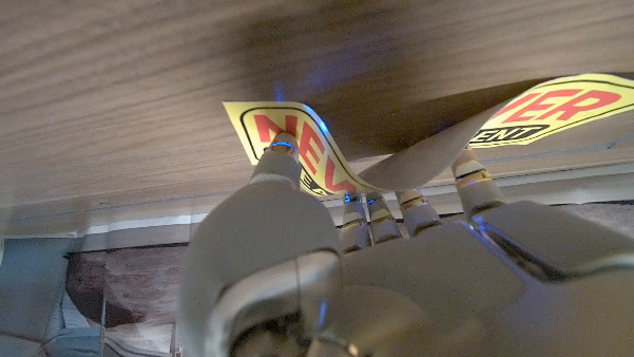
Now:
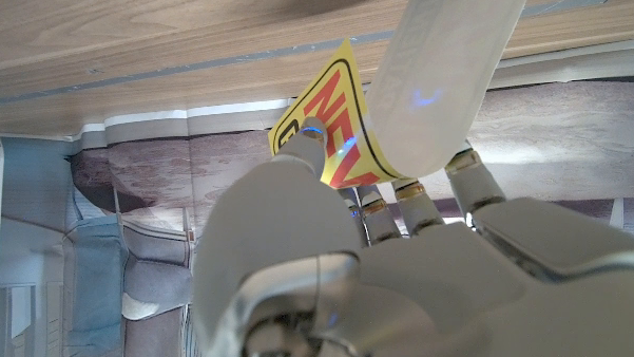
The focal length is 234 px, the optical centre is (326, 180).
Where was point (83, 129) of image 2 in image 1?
[88, 230]
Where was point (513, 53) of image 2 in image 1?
[518, 174]
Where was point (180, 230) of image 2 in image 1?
[166, 352]
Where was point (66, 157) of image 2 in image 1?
[66, 255]
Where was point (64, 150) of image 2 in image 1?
[66, 247]
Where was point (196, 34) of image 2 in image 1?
[201, 182]
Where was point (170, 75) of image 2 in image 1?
[175, 201]
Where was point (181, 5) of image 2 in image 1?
[187, 171]
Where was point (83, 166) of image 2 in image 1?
[79, 269]
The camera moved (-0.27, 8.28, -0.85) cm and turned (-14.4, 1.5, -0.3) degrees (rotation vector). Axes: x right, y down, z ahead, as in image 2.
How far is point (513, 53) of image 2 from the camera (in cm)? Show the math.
Match in image 1: (518, 174)
Lens distortion: small, but non-square pixels can throw off triangulation
Depth by eye ≈ 36.1 cm
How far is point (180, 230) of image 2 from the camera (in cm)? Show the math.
Match in image 1: (166, 352)
Lens distortion: small, but non-square pixels can throw off triangulation
Depth by eye ≈ 52.7 cm
